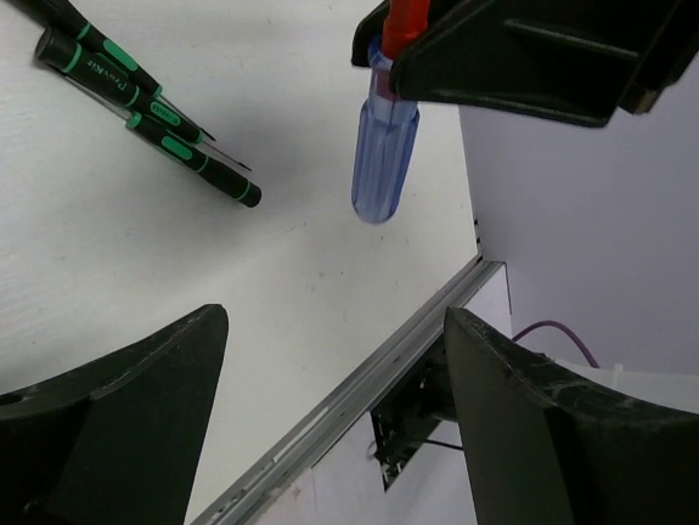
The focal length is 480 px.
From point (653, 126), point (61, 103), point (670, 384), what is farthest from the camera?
point (653, 126)

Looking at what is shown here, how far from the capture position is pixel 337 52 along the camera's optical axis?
429 millimetres

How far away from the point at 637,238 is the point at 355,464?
480 millimetres

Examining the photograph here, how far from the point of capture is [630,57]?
147mm

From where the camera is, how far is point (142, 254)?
11.36 inches

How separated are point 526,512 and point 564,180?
2.169ft

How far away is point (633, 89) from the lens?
0.16m

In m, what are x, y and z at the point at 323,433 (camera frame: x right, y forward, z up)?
(-0.023, 0.429, -0.154)

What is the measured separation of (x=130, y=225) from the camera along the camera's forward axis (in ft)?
0.93

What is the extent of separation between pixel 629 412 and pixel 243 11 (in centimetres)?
36.2

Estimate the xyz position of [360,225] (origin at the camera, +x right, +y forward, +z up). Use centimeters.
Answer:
(1.1, 46.4, 3.6)

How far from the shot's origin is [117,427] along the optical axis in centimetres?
8.3

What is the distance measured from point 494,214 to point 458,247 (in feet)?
0.44

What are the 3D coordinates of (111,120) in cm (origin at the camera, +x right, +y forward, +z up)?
(-13.6, 27.1, 8.1)

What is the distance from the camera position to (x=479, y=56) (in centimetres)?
14.0

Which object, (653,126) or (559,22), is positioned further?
(653,126)

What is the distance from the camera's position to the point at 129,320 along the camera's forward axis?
0.28 m

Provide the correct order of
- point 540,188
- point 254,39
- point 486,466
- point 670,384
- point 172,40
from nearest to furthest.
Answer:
point 486,466 < point 172,40 < point 254,39 < point 670,384 < point 540,188

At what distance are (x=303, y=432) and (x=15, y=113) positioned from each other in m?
0.31

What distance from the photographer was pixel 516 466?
86 mm

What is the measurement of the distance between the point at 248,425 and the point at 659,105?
1.919 feet

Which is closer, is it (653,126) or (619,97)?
(619,97)

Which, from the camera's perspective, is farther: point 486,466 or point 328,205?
point 328,205
